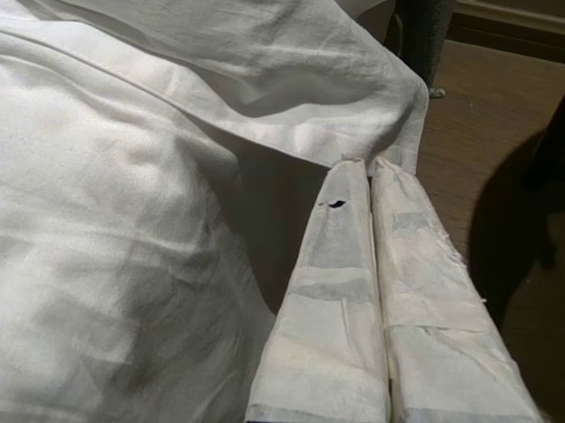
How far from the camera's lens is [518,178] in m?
0.786

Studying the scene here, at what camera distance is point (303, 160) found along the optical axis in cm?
23.9

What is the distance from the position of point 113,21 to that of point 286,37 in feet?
0.202

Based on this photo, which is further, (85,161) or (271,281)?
(271,281)

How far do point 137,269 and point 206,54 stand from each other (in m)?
0.080

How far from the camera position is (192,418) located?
0.244 meters

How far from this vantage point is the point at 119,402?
19.6 centimetres

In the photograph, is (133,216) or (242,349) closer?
(133,216)

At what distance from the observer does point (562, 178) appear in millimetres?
754

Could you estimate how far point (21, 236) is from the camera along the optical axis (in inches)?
7.23

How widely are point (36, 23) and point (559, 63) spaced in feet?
2.683

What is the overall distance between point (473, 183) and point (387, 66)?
23.48 inches

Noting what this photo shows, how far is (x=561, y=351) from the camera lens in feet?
2.307

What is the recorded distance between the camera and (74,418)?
0.181 meters

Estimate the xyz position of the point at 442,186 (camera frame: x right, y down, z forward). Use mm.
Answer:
(226, -35, 802)

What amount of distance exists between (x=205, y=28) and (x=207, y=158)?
0.157 ft

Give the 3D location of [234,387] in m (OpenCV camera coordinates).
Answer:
(-0.022, 0.083, 0.276)

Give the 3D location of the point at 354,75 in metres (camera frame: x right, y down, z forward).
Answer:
(0.030, -0.056, 0.237)

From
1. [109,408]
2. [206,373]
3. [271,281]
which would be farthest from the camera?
[271,281]

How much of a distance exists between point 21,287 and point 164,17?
0.101 metres

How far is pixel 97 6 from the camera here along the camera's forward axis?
205 millimetres

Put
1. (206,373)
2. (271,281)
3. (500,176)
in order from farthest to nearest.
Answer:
(500,176) > (271,281) > (206,373)

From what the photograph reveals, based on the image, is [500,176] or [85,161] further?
[500,176]
